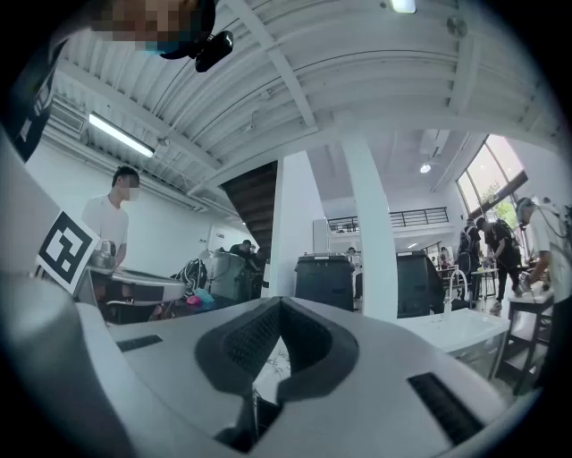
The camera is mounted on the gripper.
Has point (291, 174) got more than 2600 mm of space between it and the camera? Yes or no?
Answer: no
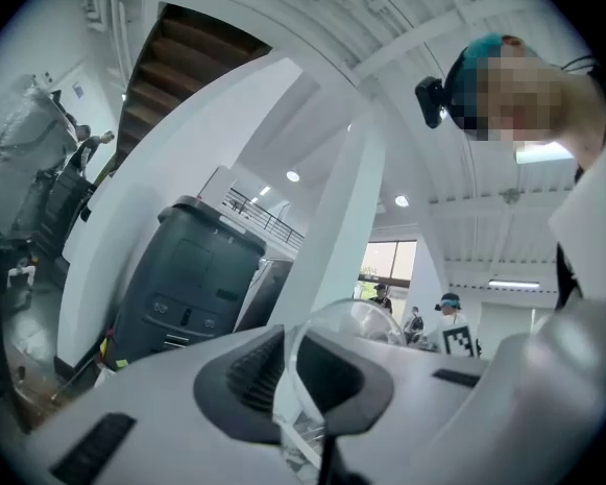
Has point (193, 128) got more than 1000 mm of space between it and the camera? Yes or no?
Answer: no
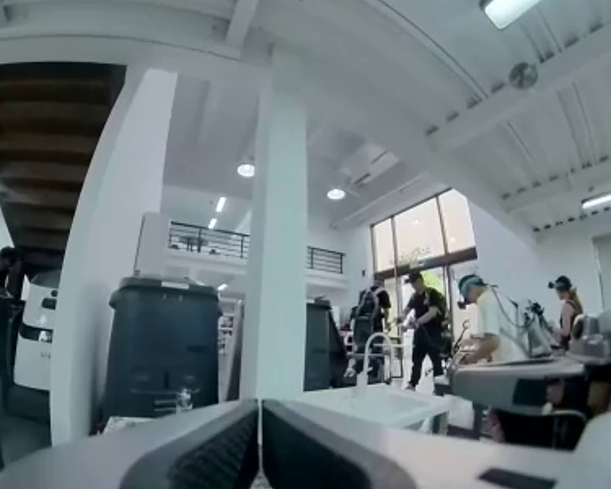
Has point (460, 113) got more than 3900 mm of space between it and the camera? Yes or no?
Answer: no
